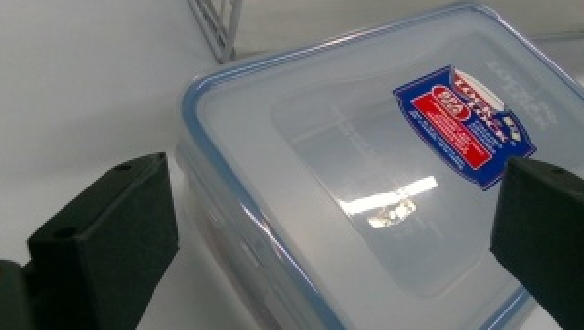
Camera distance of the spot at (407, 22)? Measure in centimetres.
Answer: approx. 19.8 cm
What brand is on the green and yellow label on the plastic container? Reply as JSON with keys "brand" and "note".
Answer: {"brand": "Lock & Lock", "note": "the label is blue, red and white, not green and yellow"}
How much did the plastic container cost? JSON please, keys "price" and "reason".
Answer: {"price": null, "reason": "can't tell, no price is visible in the photo"}
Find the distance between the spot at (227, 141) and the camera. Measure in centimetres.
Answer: approx. 13.7 cm
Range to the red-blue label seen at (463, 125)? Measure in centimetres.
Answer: approx. 16.8 cm
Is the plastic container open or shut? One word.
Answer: Shut
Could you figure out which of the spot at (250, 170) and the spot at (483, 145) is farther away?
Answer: the spot at (483, 145)
